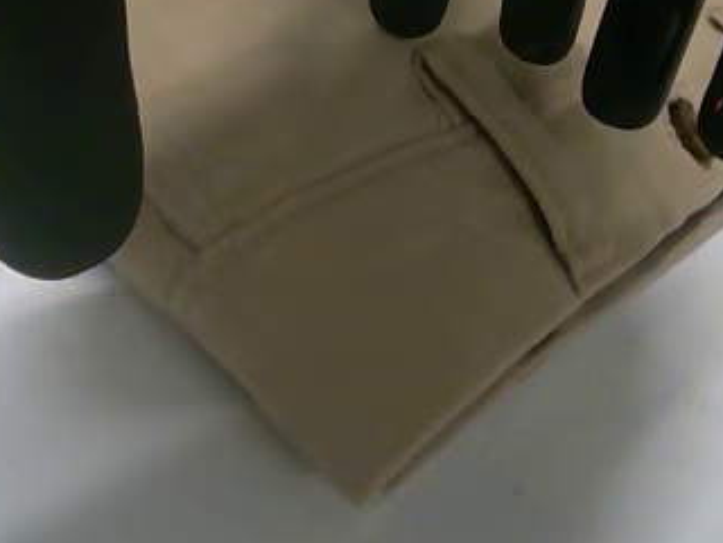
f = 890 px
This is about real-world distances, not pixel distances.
The distance from point x=41, y=464 to point x=636, y=363 is 10.7 cm.
Seen from the camera, point x=306, y=388 lies at a depth of 13.9 cm.
As far as I can tell, point x=41, y=464 is 12.4 cm from the camera.
